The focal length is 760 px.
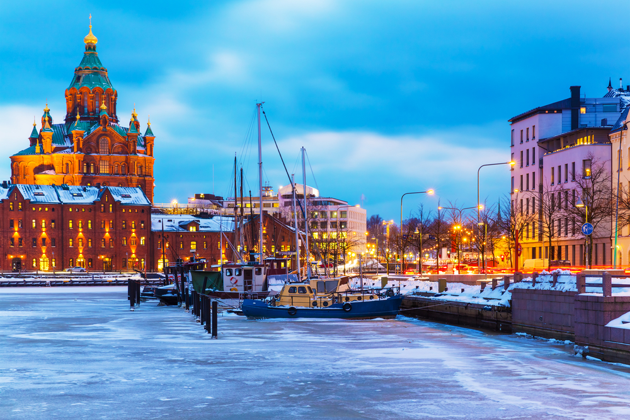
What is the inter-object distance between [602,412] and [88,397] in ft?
39.2

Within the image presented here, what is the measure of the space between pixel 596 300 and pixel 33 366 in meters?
18.7

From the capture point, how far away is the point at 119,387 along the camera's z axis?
19.9 metres

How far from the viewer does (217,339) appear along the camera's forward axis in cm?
3316

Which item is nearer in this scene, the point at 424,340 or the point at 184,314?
the point at 424,340

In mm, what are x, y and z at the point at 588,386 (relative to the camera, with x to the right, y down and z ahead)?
(7268, 4700, 20203)

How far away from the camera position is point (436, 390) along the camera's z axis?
19.6m

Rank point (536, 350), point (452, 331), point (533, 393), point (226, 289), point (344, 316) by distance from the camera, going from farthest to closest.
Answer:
point (226, 289) → point (344, 316) → point (452, 331) → point (536, 350) → point (533, 393)

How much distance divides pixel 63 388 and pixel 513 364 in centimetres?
1392

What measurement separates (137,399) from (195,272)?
51.3 m

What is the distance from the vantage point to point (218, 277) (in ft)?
217

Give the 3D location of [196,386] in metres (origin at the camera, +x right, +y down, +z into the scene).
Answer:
(-3.15, 4.68, 20.20)

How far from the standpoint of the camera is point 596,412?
55.2 feet

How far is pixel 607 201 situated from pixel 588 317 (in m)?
50.5

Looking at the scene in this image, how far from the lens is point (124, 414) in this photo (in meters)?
16.5

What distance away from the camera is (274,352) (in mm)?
28109

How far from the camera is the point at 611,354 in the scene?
25125 millimetres

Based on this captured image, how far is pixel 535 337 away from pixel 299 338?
1108 cm

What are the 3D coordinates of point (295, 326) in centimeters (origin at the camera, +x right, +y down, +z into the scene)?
(-104, 630, 4116)

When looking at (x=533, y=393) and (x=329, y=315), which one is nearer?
(x=533, y=393)

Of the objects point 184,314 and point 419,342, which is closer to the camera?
point 419,342

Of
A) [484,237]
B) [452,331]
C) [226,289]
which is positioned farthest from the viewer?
[484,237]

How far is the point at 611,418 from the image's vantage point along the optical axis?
16094 millimetres
